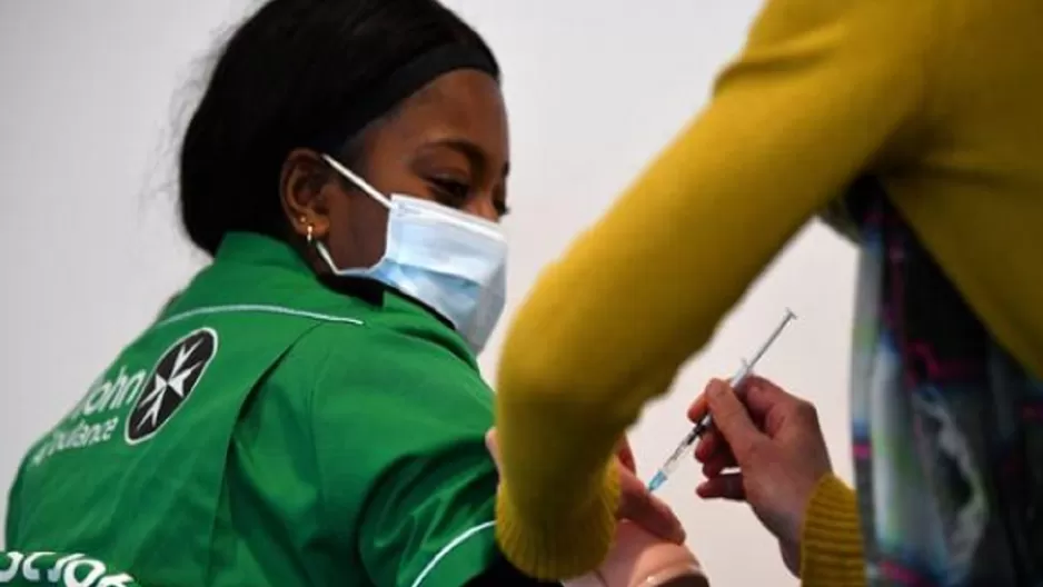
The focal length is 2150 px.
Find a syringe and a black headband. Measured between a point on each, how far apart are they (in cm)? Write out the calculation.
Syringe: pixel (706, 419), depth: about 133.1 cm
Black headband: pixel (401, 89), depth: about 149.9 cm
Offset across the image: about 29.7 cm
Depth offset = 149.9 - 133.1 = 16.8 cm
Straight-line distance = sqrt(offset across the image^2 + depth offset^2) = sqrt(29.7^2 + 16.8^2) = 34.1 cm
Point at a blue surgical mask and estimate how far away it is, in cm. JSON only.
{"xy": [438, 260], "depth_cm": 150.3}
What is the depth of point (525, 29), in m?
1.93
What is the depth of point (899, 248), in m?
1.06
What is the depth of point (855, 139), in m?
0.99
